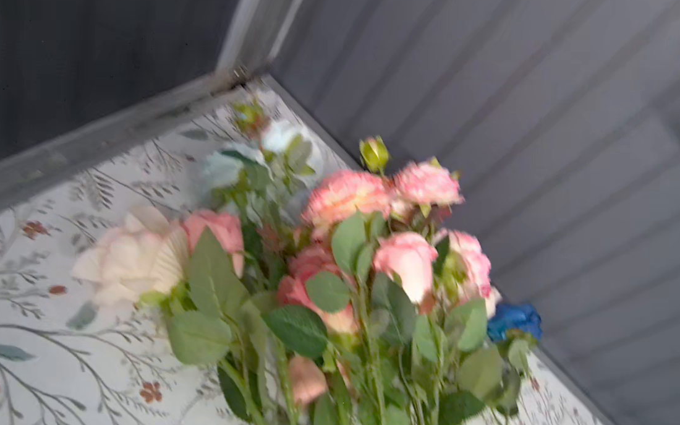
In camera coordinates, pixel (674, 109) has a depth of 39.1 cm.
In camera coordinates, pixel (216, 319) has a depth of 29.7 cm.
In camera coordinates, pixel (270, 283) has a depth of 34.2 cm.
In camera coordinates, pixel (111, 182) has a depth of 36.9 cm.
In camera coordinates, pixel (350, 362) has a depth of 32.4 cm.
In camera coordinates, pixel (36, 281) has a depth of 29.8 cm.
